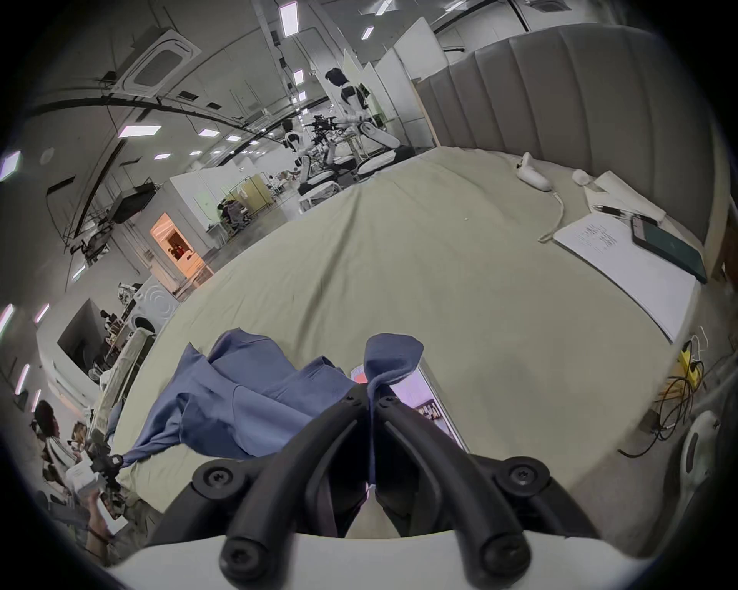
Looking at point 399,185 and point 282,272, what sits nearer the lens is point 282,272.
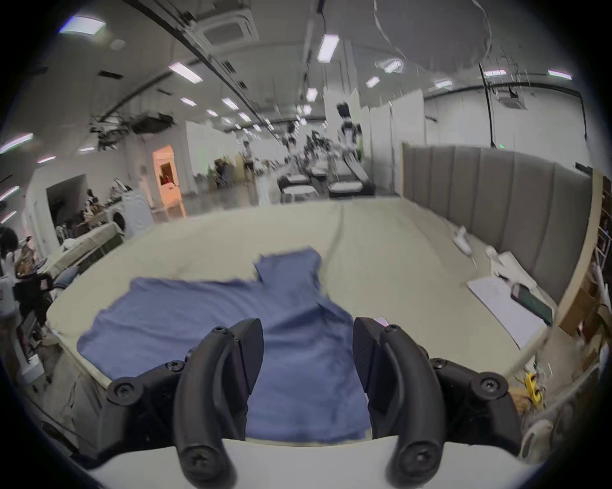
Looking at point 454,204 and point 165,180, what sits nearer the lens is point 454,204.
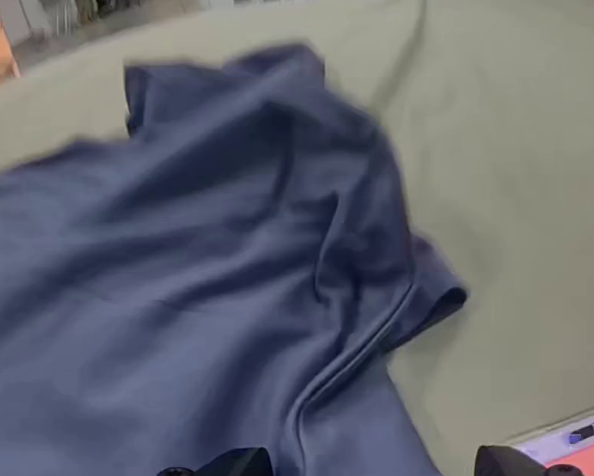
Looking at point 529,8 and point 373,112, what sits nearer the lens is point 373,112.
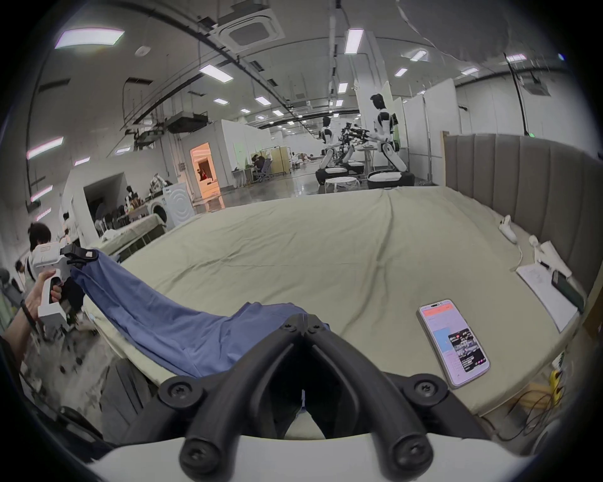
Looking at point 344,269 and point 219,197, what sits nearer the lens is point 344,269.
